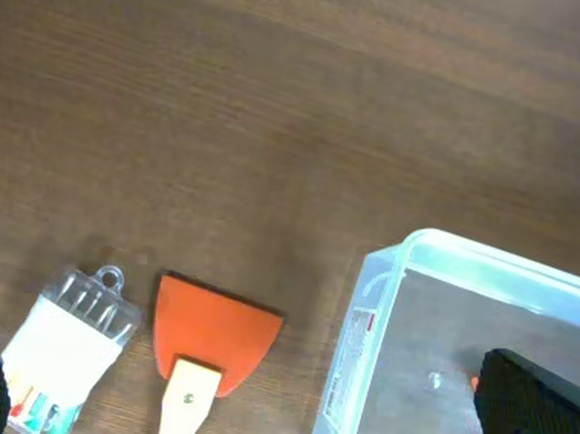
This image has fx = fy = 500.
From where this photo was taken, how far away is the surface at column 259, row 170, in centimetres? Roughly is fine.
Approximately 40cm.
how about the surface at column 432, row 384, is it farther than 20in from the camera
no
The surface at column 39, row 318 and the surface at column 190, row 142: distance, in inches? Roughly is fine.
Close to 7in.
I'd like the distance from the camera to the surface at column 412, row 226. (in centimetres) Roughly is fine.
Somewhere near 42cm.
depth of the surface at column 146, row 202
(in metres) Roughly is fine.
0.38m from the camera.
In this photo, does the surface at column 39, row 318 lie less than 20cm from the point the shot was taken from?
no
